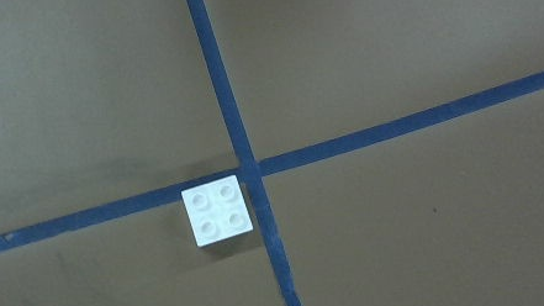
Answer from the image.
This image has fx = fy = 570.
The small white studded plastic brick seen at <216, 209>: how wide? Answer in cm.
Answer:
About 3.0 centimetres.
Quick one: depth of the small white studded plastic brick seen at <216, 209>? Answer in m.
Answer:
About 0.312 metres.
